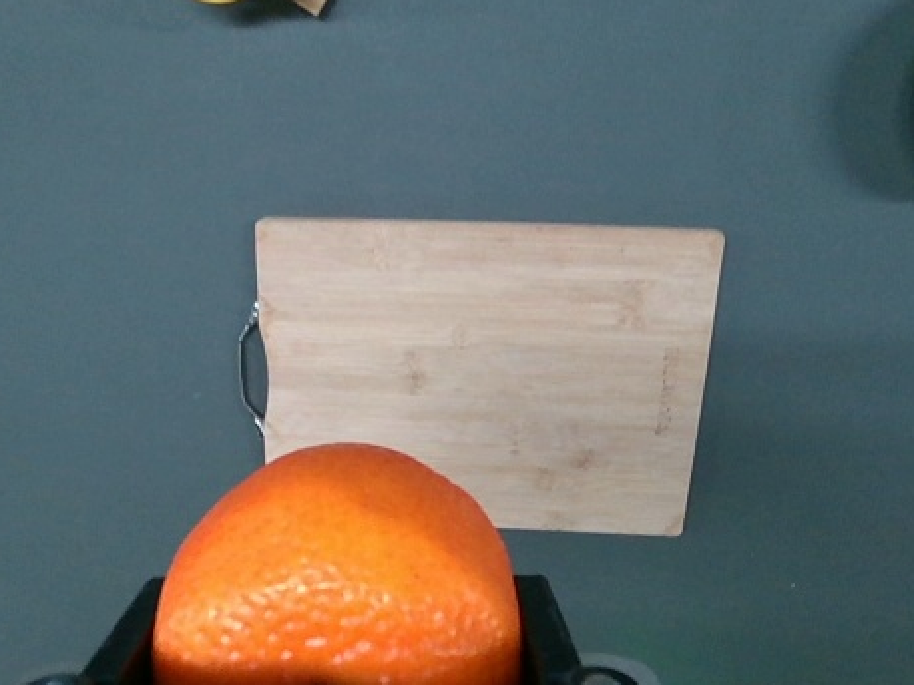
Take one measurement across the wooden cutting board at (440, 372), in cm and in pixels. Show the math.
Actual span: about 32.4 cm
Endpoints: (268, 366), (704, 383)
Span in the image = sqrt((704 - 268)^2 + (383 - 366)^2) = 436 px
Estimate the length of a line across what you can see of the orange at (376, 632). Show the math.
Actual span: about 6.2 cm
Endpoints: (156, 632), (518, 632)
Span in the image = 518 - 156 = 362 px
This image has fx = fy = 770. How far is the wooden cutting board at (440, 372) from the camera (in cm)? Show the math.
Depth = focal length * actual span / span in the image = 770 * 32.4 / 436 = 57.2 cm
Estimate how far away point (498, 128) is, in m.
0.534
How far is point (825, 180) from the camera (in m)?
0.525
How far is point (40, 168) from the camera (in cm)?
57.1
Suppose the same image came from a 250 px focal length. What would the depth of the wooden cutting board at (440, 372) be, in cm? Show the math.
Depth = focal length * actual span / span in the image = 250 * 32.4 / 436 = 18.6 cm
